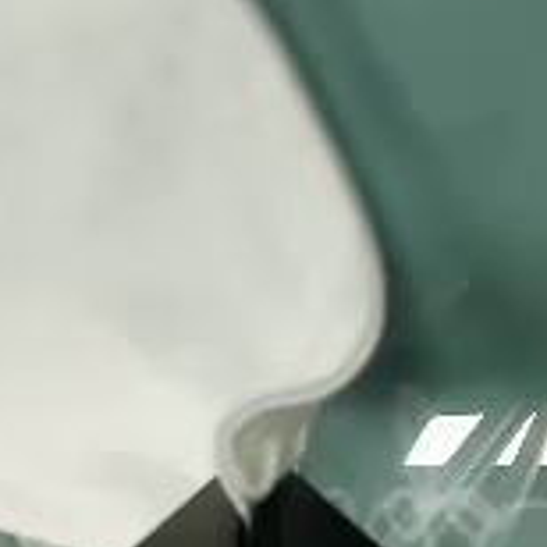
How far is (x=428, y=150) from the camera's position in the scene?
0.529ft

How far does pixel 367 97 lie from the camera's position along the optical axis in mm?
163

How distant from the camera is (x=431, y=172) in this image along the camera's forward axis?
0.163 metres

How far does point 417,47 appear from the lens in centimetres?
15.3

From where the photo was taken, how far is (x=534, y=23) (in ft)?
0.461

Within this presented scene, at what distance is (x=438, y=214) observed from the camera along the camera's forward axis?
16.6 cm

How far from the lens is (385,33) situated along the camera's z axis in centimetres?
15.6

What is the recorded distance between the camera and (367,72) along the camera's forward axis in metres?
0.161

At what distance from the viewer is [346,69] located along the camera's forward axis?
0.535 ft
